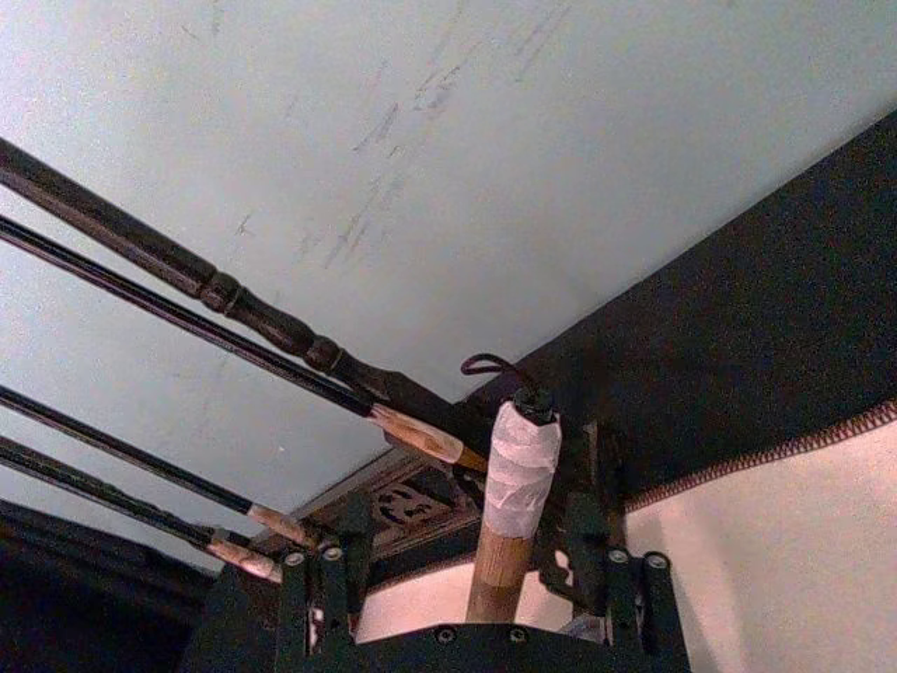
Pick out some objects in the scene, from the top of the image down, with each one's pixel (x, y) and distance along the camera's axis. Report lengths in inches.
- black mat: [779, 324], 9.6 in
- black mat: [74, 599], 34.8 in

